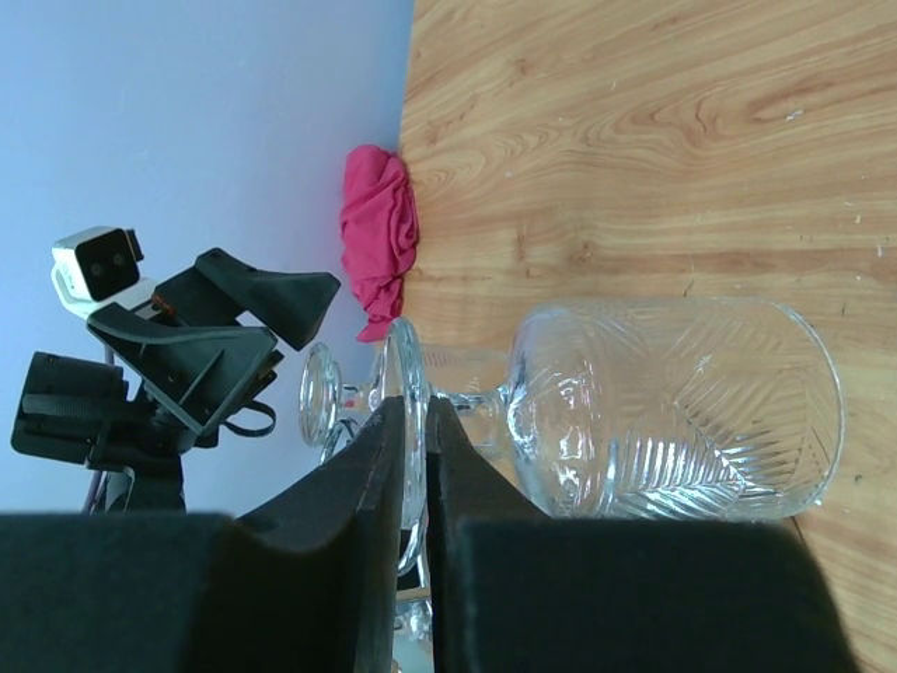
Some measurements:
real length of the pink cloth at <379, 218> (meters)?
Around 0.261 m
